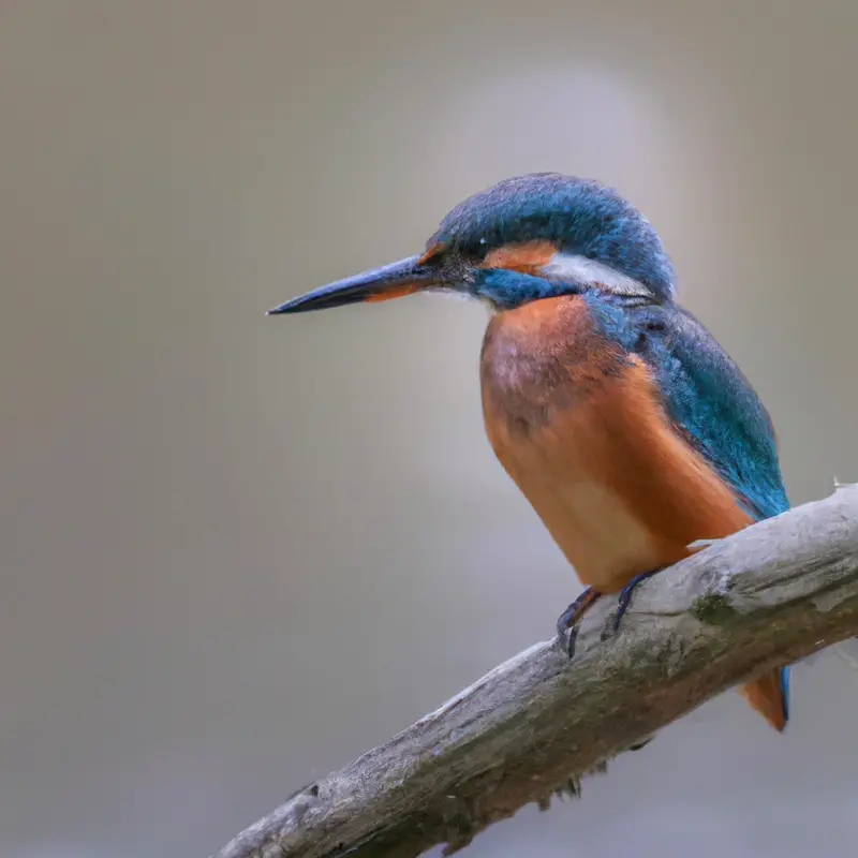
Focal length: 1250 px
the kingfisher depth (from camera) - 10.3 inches.
